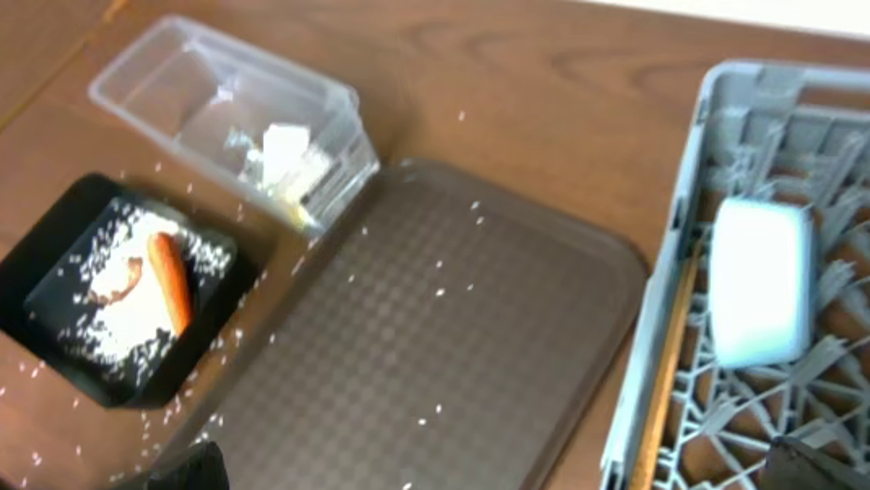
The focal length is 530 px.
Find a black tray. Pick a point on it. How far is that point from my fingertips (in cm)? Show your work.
Where the fingertips would meet: at (492, 484), depth ≈ 9.5 cm
Black tray: at (28, 306), depth ≈ 57.6 cm
Forward = object depth - fingertip depth = 57.6 - 9.5 = 48.1 cm
Right of the fingertips ≈ -51.3 cm
Down from the fingertips ≈ -1.7 cm
Distance = √(forward² + right² + down²) = √(48.1² + (-51.3)² + (-1.7)²) = 70.3 cm
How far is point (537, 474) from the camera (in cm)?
40.0
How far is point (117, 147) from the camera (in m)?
0.673
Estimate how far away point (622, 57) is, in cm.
57.3
